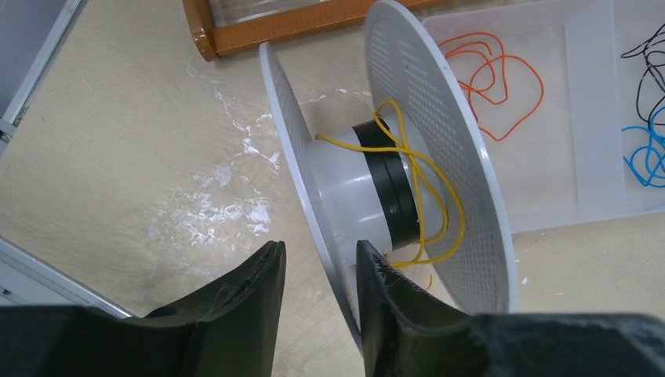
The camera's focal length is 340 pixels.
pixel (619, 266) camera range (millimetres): 322
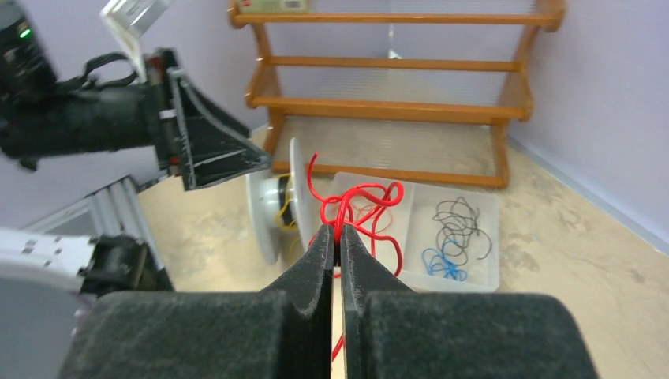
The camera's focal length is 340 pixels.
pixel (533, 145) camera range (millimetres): 711
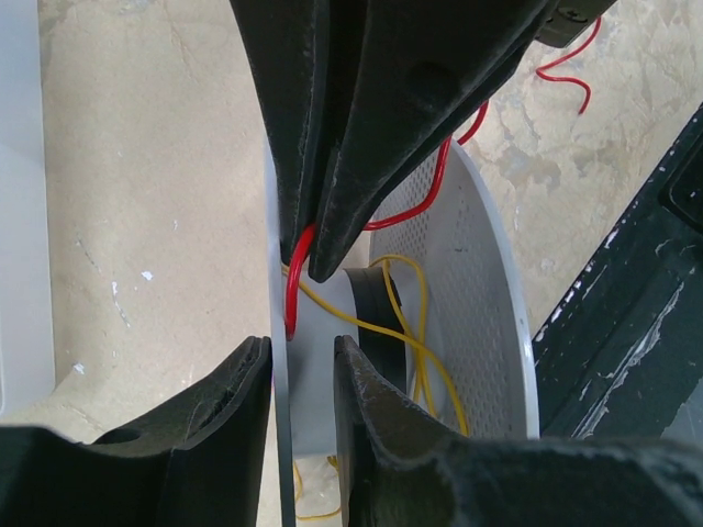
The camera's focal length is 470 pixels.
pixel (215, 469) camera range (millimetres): 75
